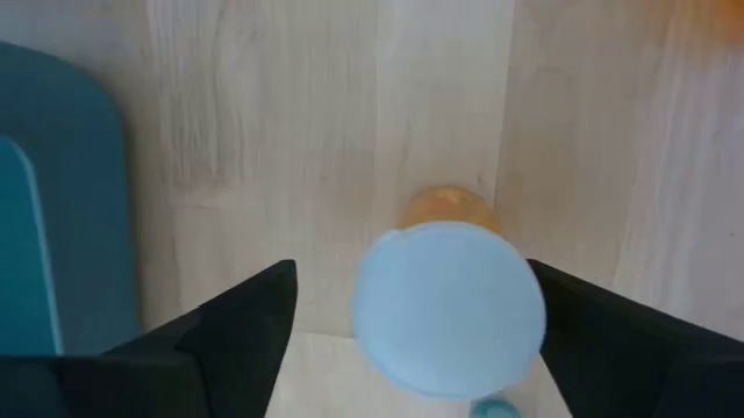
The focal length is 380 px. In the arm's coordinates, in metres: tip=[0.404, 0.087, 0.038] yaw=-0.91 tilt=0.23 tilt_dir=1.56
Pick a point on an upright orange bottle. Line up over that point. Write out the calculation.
Upright orange bottle: pixel (450, 304)
Going straight down, the gripper lands at: (410, 278)
Gap right in the picture ≈ 0.012 m
Gap up in the picture ≈ 0.004 m
Picture right, in the arm's axes = (cos(yaw), sin(yaw)) = (cos(-0.91), sin(-0.91)) = (0.614, -0.790)
Picture up, in the arm's axes = (-sin(yaw), cos(yaw)) = (0.790, 0.614)
Move = gap right × picture right + gap up × picture up = 0.012 × (0.614, -0.790) + 0.004 × (0.790, 0.614) = (0.011, -0.007) m
New position = tip + move = (0.404, 0.087) + (0.011, -0.007) = (0.415, 0.080) m
Distance to move = √(0.011² + (-0.007)²) = 0.013 m
Lined up already (within 0.02 m)? 0.013 < 0.02, so yes
